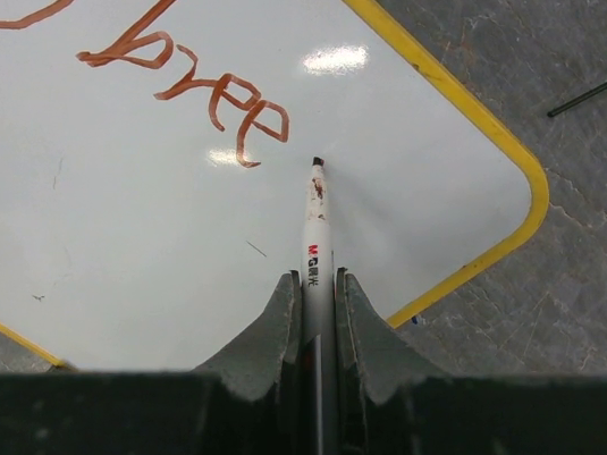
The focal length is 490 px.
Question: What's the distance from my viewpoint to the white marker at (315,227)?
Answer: 5.8 in

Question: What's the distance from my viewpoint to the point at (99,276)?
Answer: 9.9 in

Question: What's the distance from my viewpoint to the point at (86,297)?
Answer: 10.4 in

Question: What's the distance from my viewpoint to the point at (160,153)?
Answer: 7.8 in

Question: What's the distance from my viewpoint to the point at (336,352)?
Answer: 3.5 in

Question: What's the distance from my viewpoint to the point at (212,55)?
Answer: 6.6 in

